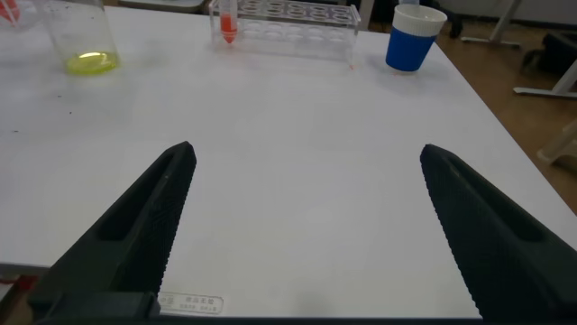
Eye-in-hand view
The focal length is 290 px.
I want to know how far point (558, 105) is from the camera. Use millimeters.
Its depth is about 1953mm.
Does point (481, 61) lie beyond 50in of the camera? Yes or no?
yes
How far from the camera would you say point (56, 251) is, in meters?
The depth is 0.231m.
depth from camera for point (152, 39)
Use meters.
About 0.520m.
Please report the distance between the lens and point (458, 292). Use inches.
Maybe 9.2in.
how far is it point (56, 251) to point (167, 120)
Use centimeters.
18.3cm
